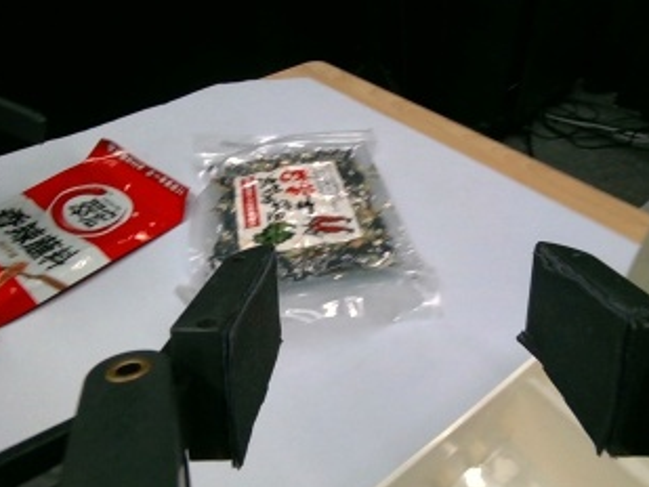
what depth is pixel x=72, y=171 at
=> 0.487 m.
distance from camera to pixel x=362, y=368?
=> 0.304 m.
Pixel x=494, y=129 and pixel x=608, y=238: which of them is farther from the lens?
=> Pixel x=494, y=129.
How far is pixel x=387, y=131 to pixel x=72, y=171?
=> 0.336 m.
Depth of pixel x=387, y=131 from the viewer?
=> 0.525 m.
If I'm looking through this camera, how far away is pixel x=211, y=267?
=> 0.360 m.
